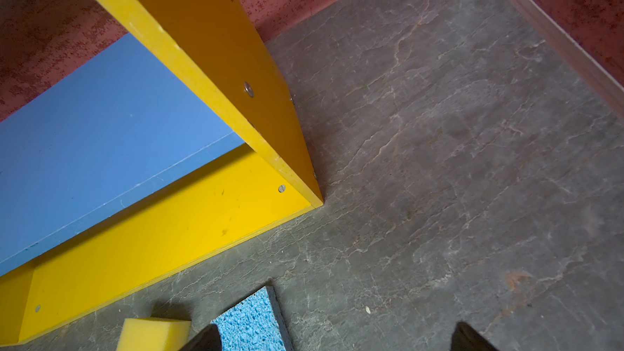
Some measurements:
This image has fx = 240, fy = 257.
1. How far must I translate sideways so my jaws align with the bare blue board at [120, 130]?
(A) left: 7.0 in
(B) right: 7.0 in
(A) left: 7.0 in
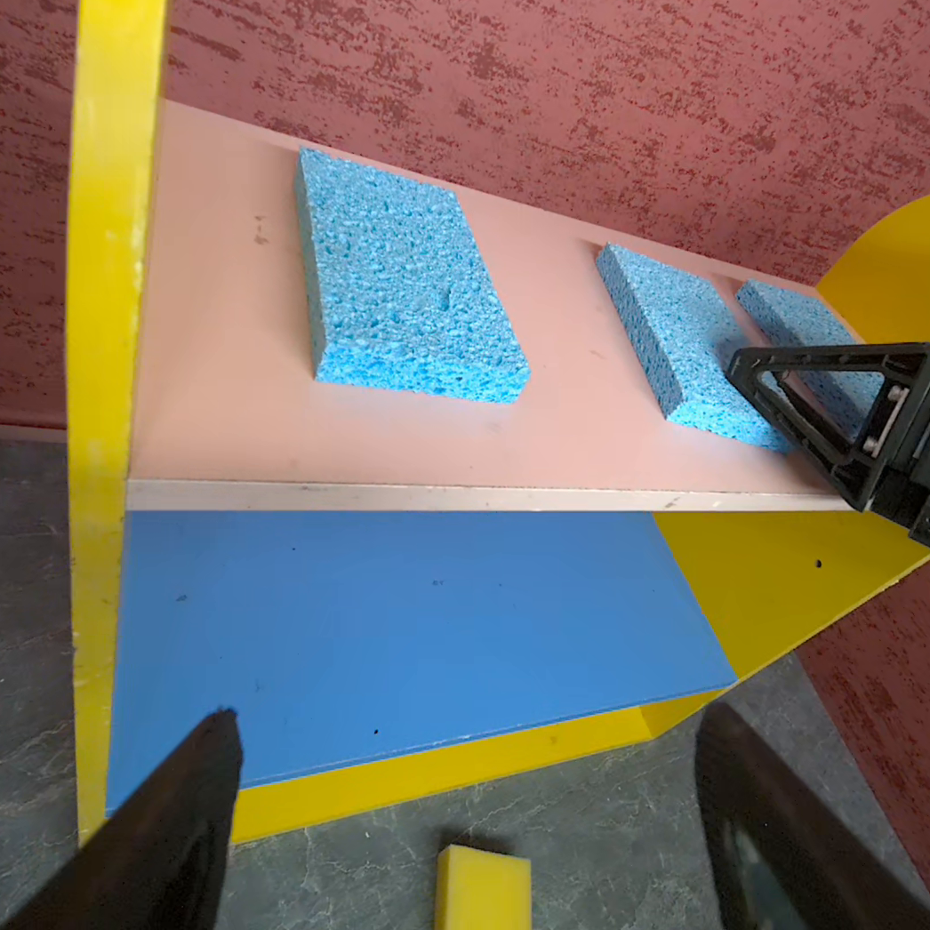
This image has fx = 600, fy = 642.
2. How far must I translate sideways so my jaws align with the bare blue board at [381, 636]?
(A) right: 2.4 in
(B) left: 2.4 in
(B) left: 2.4 in
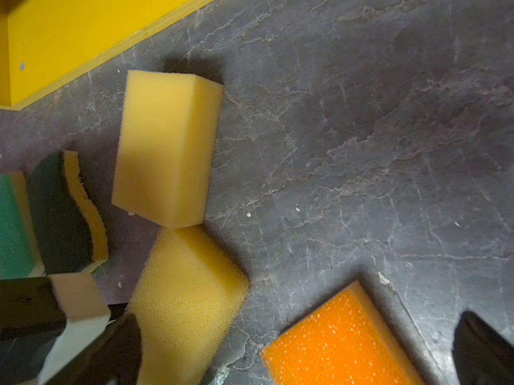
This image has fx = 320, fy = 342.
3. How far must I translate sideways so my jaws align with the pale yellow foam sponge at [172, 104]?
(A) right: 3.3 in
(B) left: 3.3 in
(B) left: 3.3 in
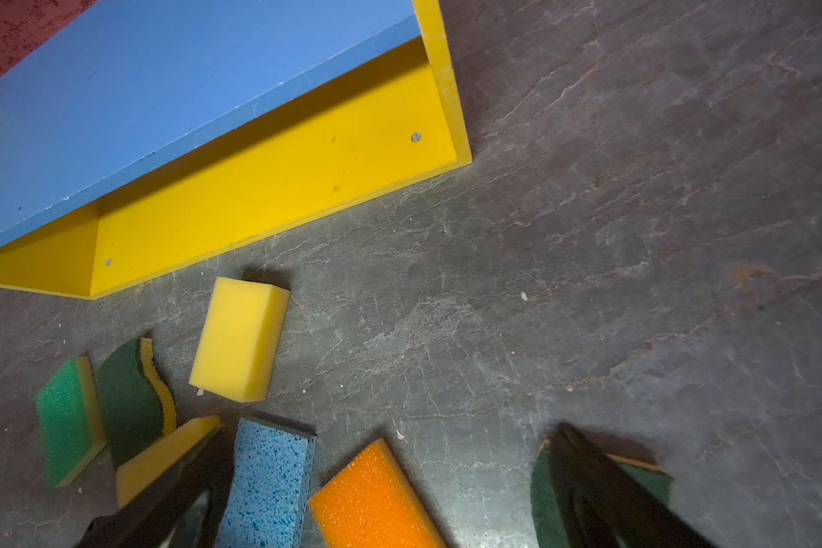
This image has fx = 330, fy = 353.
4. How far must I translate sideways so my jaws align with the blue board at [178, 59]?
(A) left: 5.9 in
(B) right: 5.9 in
(A) left: 5.9 in
